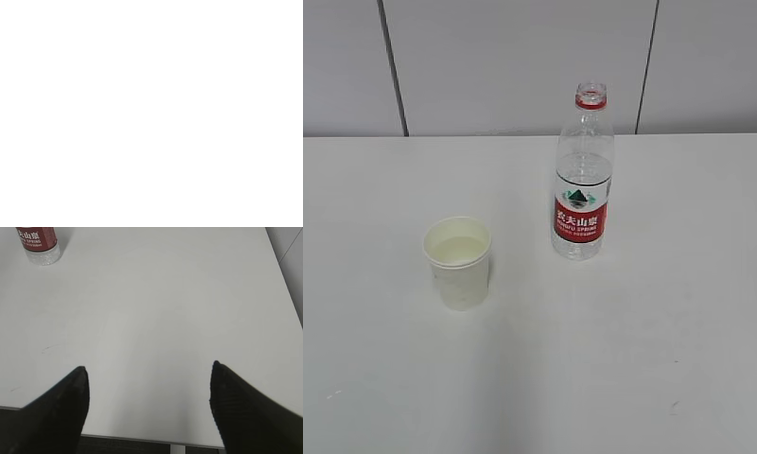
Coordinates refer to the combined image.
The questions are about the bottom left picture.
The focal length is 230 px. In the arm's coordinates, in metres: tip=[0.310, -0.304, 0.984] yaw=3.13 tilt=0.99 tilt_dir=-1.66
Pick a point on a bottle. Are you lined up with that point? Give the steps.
Bottle: pixel (40, 243)
Going straight down, the gripper lands at: (129, 439)
Gap right in the picture ≈ -0.176 m
Gap up in the picture ≈ 0.330 m
Picture right, in the arm's axes = (cos(yaw), sin(yaw)) = (cos(3.13), sin(3.13)) = (-1.000, 0.012)
Picture up, in the arm's axes = (-sin(yaw), cos(yaw)) = (-0.012, -1.000)
Move = gap right × picture right + gap up × picture up = -0.176 × (-1.000, 0.012) + 0.330 × (-0.012, -1.000) = (0.172, -0.332) m
Goal = tip + move = (0.310, -0.304) + (0.172, -0.332) = (0.482, -0.636) m
Length of the move = √(0.172² + (-0.332)²) = 0.374 m
Lined up (within 0.02 m)? 0.374 ≥ 0.02, so no
